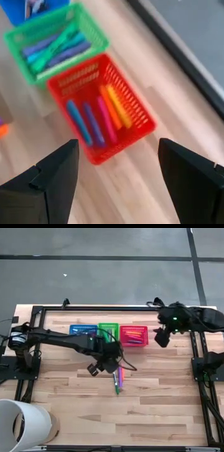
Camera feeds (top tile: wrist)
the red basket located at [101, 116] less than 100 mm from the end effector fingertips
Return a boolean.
false
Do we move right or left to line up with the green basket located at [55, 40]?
left
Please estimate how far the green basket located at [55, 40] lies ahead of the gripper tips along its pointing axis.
approximately 294 mm
